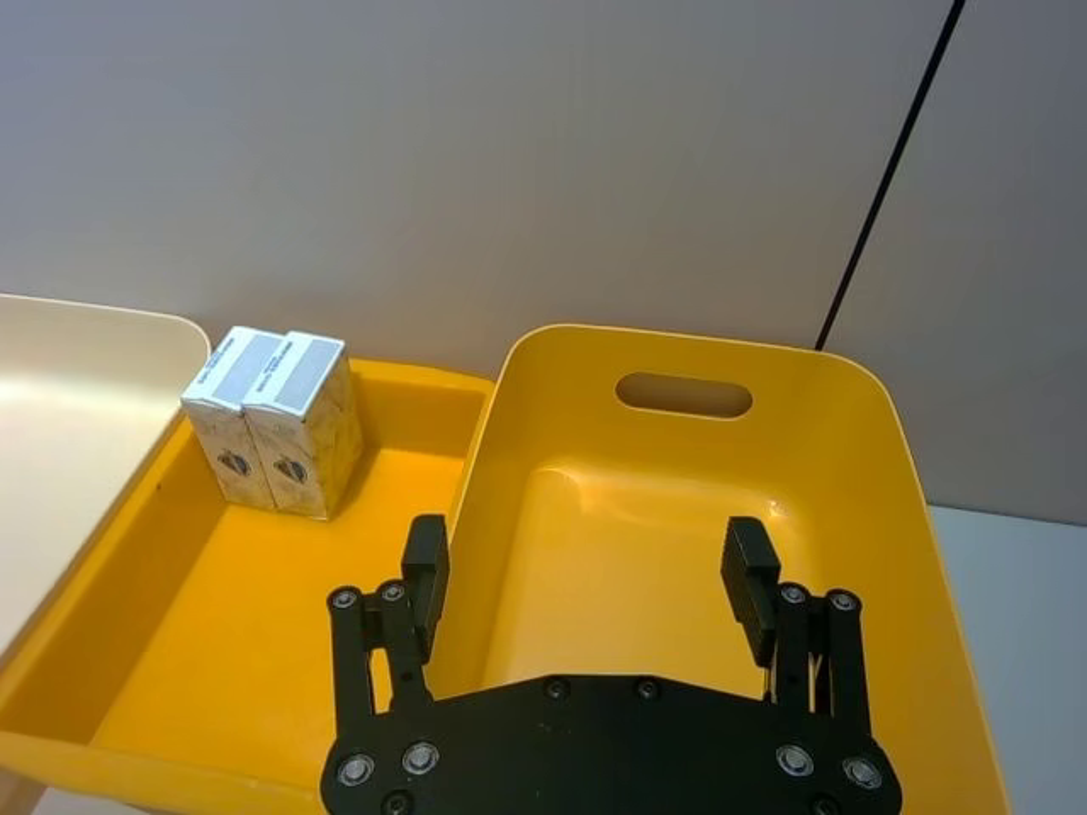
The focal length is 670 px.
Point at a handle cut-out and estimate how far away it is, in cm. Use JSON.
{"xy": [683, 396], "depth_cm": 40.5}
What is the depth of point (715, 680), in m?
0.36
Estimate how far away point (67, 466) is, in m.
0.45
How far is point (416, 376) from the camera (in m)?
0.41
